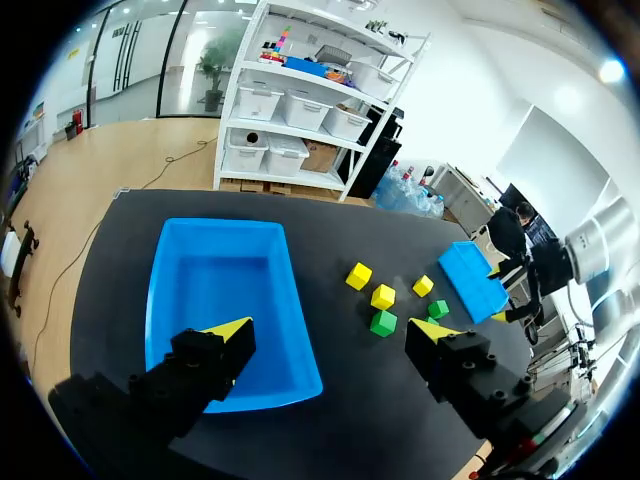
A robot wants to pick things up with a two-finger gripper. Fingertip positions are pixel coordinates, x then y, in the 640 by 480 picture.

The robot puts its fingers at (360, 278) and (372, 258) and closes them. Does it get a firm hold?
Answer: No

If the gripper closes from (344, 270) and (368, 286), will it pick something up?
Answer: Yes

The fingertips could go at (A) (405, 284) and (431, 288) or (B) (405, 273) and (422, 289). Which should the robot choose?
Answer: A

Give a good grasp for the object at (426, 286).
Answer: [[411, 280], [428, 296]]

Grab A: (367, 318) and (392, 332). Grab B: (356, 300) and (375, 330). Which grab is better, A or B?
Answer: A

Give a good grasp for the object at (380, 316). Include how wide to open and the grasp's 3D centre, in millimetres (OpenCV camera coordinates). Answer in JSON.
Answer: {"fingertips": [[361, 329], [397, 322]], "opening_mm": 78, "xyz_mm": [83, 134, 321]}

